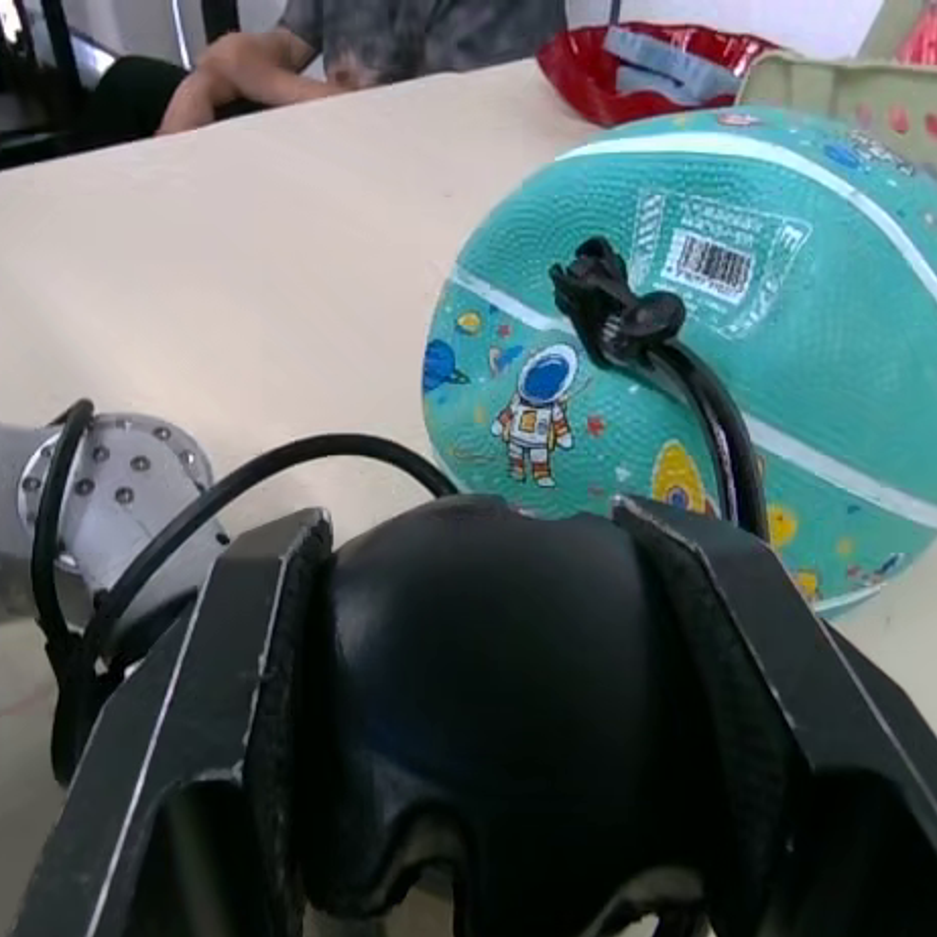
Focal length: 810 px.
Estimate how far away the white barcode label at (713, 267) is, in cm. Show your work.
True span ≈ 2.3 cm
Endpoints: (670, 251), (749, 282)
Span in the image = √((749 − 670)² + (282 − 251)²) = 85 px
Distance = focal length × true span / span in the image = 810 × 2.3 / 85 = 21.9 cm
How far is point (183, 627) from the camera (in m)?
0.069
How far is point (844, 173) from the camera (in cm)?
21.4
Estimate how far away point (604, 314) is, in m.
0.216
